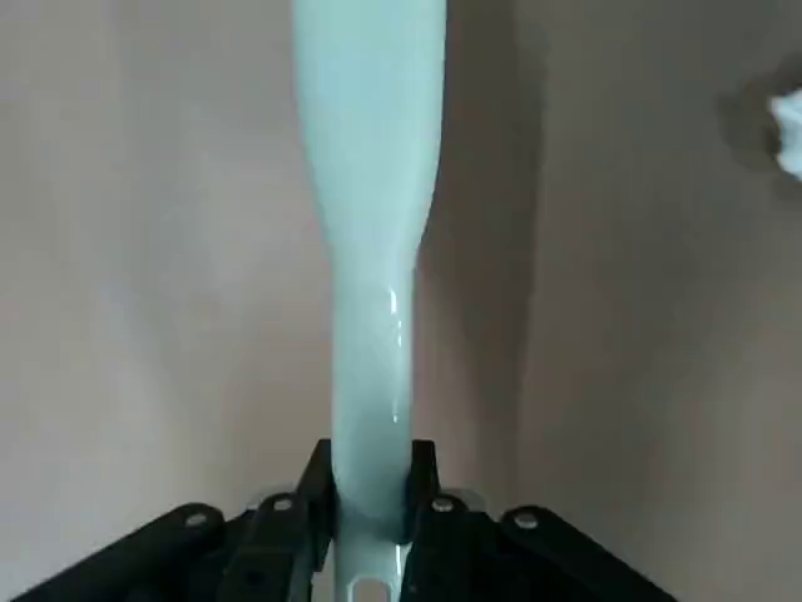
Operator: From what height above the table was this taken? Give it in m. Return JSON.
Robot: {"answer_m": 0.240}
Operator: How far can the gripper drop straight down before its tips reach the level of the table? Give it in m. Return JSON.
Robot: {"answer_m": 0.117}
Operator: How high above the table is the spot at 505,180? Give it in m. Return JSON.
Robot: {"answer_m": 0.000}
